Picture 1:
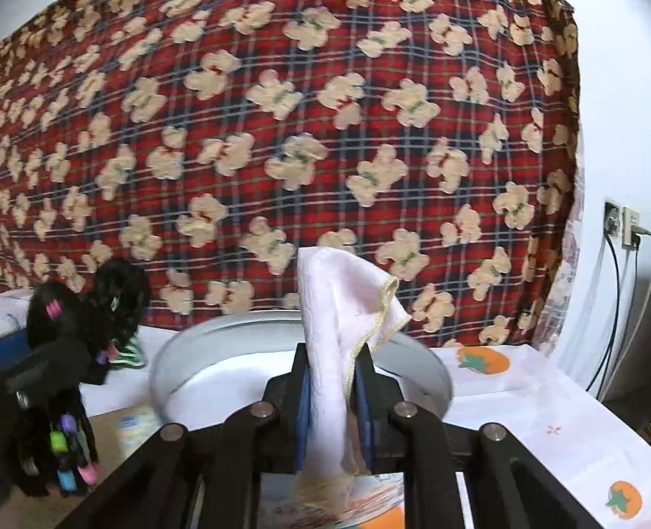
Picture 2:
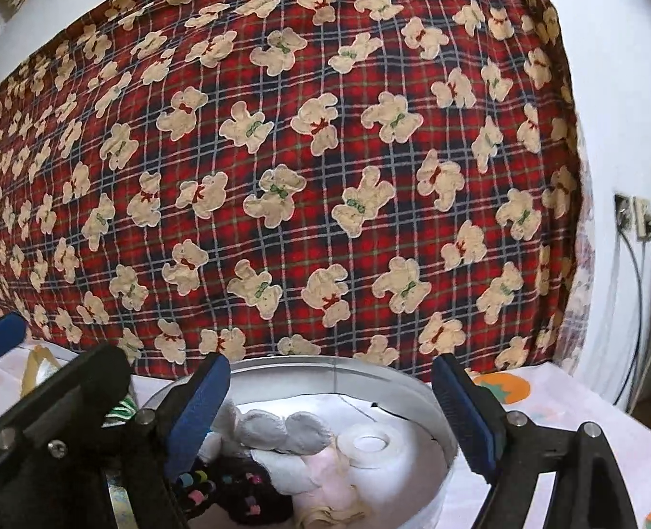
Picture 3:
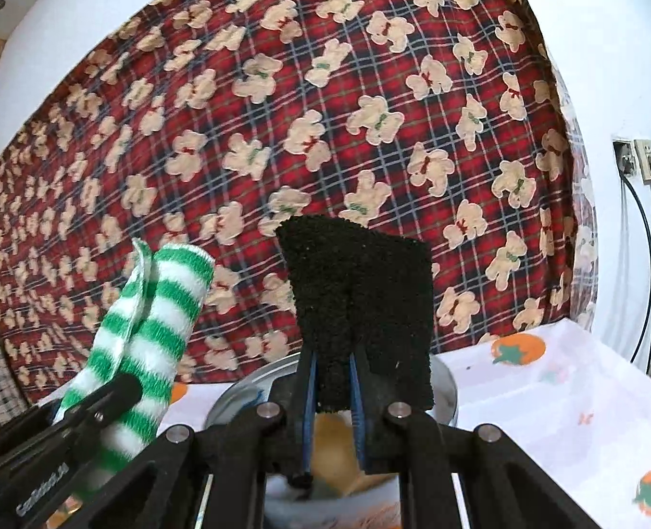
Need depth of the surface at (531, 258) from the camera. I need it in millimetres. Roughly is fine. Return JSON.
{"answer_mm": 371}
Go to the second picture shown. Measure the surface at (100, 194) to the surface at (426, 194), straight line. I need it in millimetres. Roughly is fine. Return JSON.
{"answer_mm": 458}
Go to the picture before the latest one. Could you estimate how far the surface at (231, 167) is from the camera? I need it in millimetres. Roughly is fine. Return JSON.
{"answer_mm": 337}
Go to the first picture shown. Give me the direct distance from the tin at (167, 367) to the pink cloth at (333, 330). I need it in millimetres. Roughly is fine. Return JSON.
{"answer_mm": 206}
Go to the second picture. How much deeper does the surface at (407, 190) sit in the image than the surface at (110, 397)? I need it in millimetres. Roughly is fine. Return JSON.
{"answer_mm": 277}
